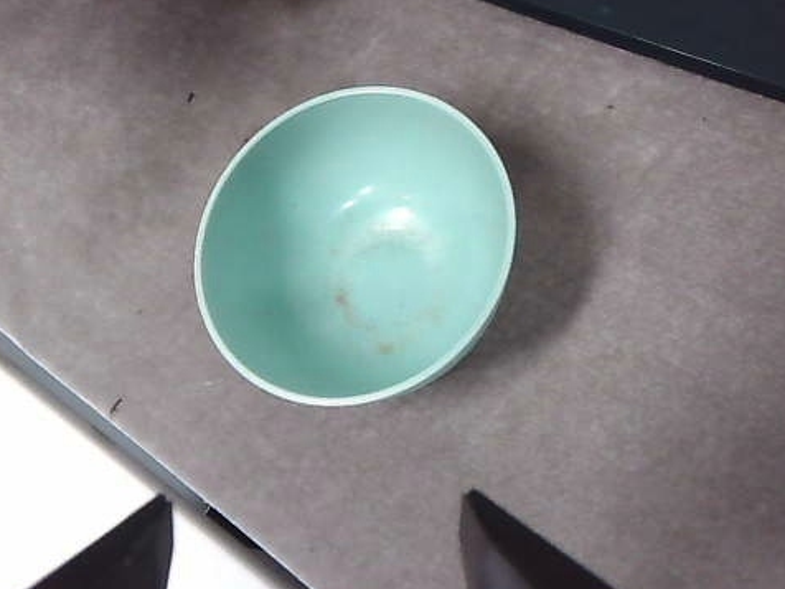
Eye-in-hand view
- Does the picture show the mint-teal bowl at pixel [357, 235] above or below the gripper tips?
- above
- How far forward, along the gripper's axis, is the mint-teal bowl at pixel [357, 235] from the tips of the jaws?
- roughly 21.1 centimeters
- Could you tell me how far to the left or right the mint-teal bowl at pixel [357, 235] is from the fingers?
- 1.8 centimeters to the right
